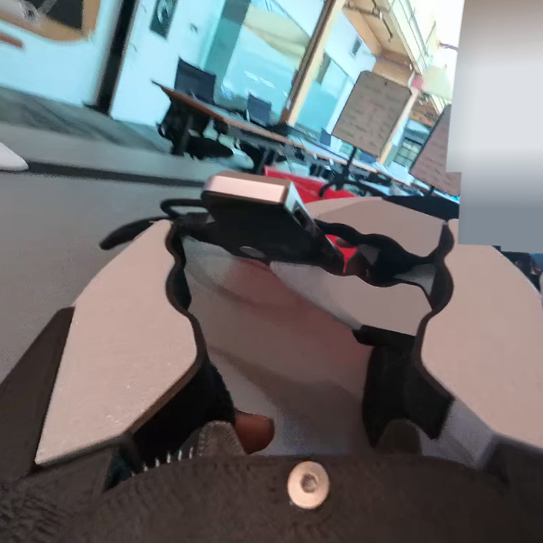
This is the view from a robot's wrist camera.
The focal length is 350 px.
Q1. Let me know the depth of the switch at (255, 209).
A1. The camera is 13.9 cm from the switch at (255, 209).

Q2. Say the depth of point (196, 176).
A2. Around 72.5 cm.

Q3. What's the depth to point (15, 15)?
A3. About 36.4 cm from the camera.

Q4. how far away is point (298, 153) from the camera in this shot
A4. Roughly 341.5 cm from the viewpoint.

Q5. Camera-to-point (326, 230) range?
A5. The depth is 18.5 cm.

